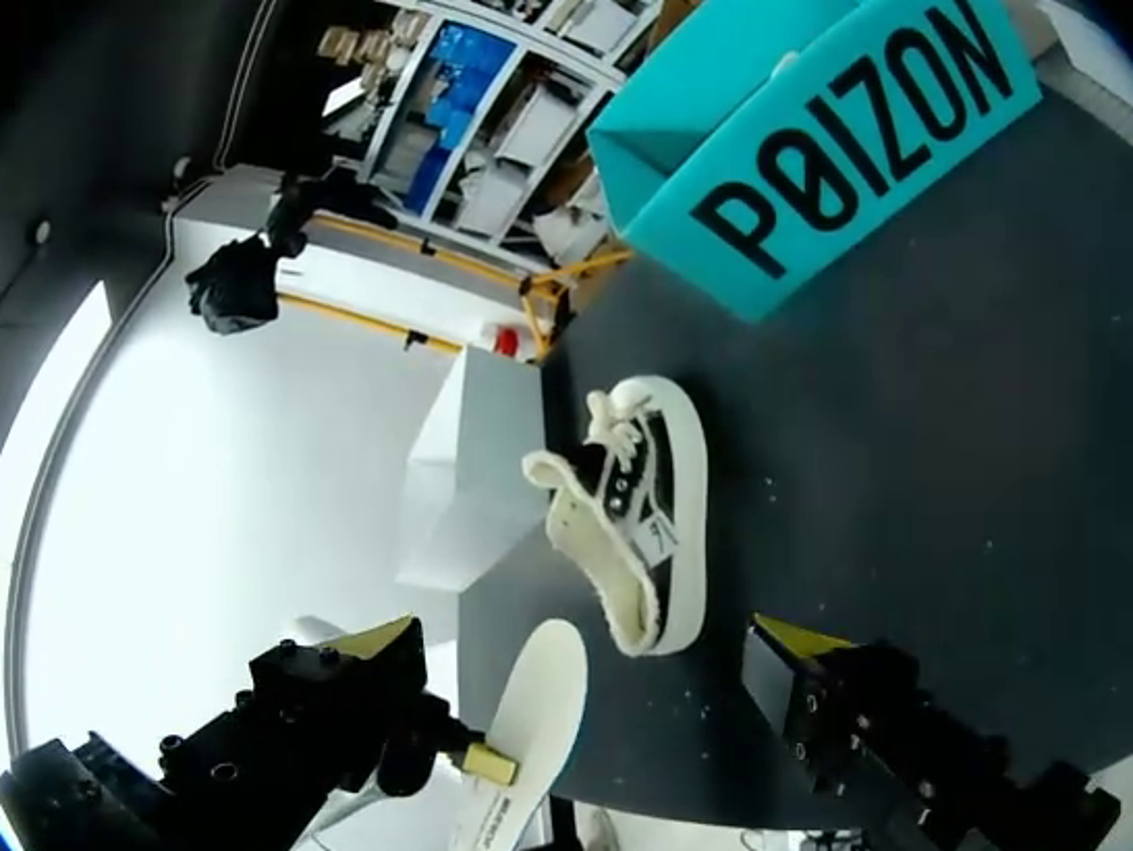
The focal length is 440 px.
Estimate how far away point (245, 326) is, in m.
1.17
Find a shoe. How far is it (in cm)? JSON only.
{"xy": [642, 509], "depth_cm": 34.4}
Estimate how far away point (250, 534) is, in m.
1.35
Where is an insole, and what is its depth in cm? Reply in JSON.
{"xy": [523, 748], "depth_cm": 28.1}
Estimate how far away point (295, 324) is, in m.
1.75
